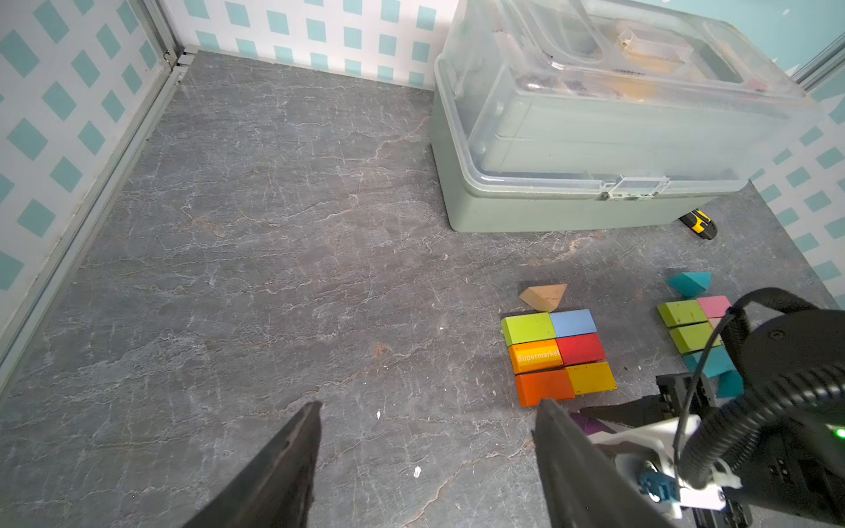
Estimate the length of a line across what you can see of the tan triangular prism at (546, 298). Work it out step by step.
True span ≈ 4.6 cm
Edge pixels: (523, 301), (561, 297)
Span in the image = sqrt((561 - 523)^2 + (301 - 297)^2) = 38 px
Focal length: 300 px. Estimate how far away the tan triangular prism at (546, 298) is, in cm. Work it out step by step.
Depth = focal length * true span / span in the image = 300 * 4.6 / 38 = 36.3 cm
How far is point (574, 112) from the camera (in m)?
0.28
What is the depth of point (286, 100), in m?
0.47
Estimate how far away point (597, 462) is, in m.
0.07
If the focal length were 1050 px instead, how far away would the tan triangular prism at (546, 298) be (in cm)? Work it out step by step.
Depth = focal length * true span / span in the image = 1050 * 4.6 / 38 = 127.1 cm
